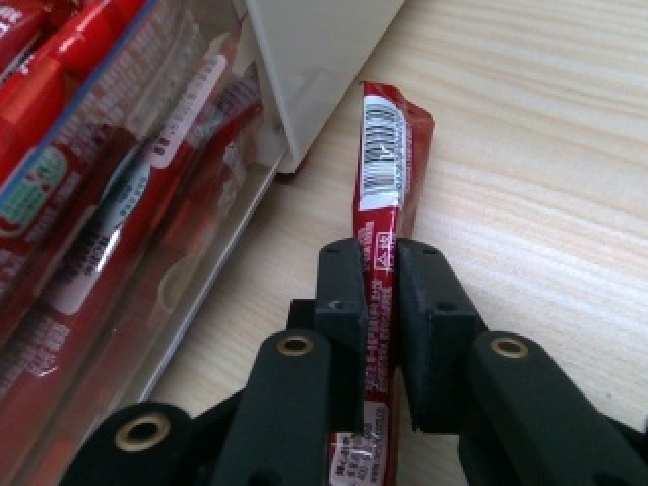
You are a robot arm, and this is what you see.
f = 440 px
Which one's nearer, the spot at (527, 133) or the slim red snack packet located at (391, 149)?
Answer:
slim red snack packet located at (391, 149)
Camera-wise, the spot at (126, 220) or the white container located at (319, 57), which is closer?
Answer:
spot at (126, 220)
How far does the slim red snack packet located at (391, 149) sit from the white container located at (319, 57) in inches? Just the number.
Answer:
1.2
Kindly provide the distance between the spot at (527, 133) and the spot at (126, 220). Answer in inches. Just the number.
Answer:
4.8
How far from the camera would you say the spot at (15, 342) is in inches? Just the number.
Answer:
2.8
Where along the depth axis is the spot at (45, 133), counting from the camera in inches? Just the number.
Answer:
2.4
